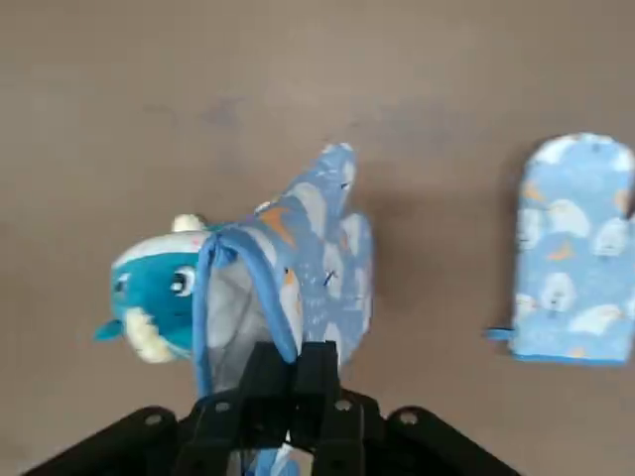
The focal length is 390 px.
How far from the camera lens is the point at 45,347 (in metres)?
0.56

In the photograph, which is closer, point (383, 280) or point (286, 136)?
point (286, 136)

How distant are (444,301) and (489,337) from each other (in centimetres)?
7.2

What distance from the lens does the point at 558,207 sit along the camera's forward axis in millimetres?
404

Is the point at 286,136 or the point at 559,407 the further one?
the point at 559,407

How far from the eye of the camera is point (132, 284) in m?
0.31

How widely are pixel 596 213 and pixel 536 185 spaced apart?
73mm

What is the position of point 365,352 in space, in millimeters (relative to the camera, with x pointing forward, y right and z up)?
(498, 58, -143)

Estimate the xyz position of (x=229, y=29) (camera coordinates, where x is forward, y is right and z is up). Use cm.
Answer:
(41.8, -10.0, 23.4)

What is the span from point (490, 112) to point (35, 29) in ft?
1.73

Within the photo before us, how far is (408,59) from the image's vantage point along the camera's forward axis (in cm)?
40.4

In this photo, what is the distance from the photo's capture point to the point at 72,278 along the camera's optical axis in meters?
0.52

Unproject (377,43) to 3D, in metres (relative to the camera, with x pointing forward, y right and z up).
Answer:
(0.404, 0.060, 0.211)

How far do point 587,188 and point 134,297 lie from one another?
44.9cm

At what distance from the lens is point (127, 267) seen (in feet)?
1.08

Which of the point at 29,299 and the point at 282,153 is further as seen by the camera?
the point at 29,299

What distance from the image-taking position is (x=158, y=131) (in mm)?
456

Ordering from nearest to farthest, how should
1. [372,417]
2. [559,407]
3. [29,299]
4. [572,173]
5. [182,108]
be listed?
[372,417], [572,173], [182,108], [559,407], [29,299]

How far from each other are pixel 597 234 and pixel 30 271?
714mm

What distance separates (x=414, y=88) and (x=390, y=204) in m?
0.13

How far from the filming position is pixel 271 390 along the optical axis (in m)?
0.11

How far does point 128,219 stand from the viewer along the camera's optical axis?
49.1cm

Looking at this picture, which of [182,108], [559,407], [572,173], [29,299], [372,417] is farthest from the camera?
[29,299]
